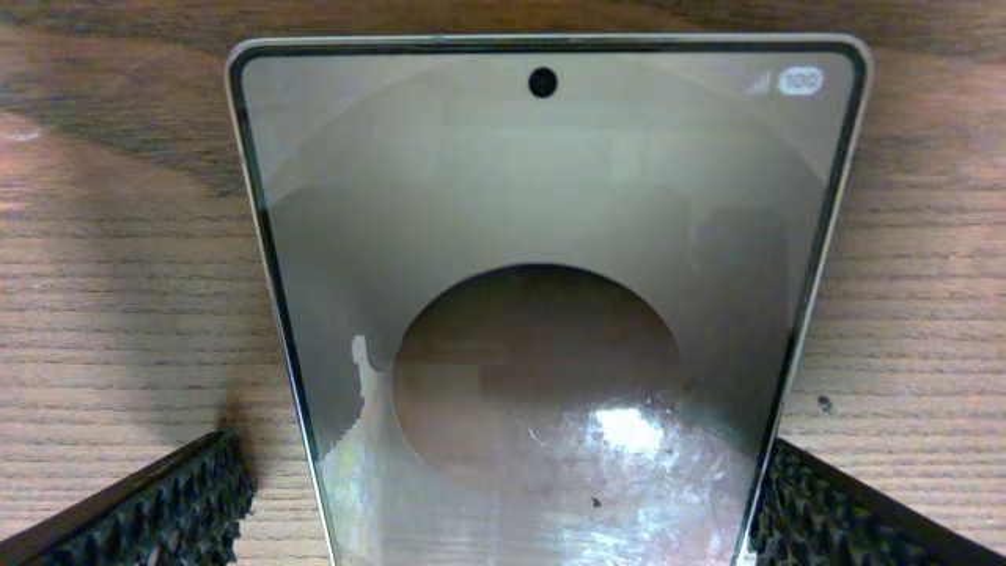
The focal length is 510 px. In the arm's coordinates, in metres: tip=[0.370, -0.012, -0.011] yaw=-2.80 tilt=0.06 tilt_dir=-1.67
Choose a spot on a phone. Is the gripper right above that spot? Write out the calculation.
Phone: at (535, 236)
Spot straight below the gripper: (501, 464)
Error right in the image: about 0.004 m
Error up in the image: about 0.045 m
Image right, in the arm's axes = (cos(yaw), sin(yaw)) = (cos(-2.80), sin(-2.80)) = (-0.942, -0.335)
Image up, in the arm's axes = (-sin(yaw), cos(yaw)) = (0.335, -0.942)
Move = error right * image right + error up * image up = 0.004 * (-0.942, -0.335) + 0.045 * (0.335, -0.942) = (0.011, -0.044) m
Goal = tip + move = (0.370, -0.012) + (0.011, -0.044) = (0.381, -0.056) m
Length of the move = sqrt(0.011^2 + (-0.044)^2) = 0.045 m
Lined up (within 0.02 m)? 0.045 >= 0.02, so no
